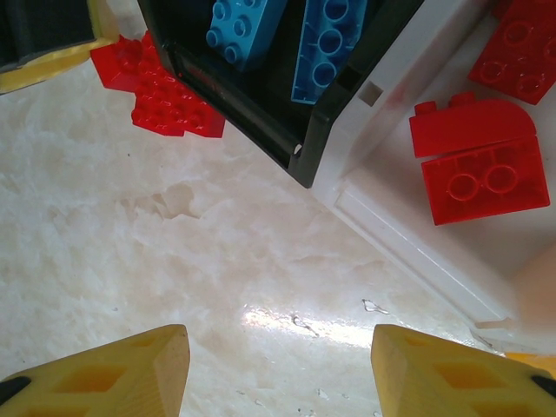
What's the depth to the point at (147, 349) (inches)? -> Looks like 3.0 in.
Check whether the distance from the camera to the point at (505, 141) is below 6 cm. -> No.
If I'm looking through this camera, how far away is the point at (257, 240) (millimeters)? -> Close to 240 mm.
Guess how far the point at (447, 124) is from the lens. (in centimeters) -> About 15.1 cm.
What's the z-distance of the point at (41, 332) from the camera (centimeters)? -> It's 36.4 cm away.
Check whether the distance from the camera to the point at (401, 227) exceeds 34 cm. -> No.
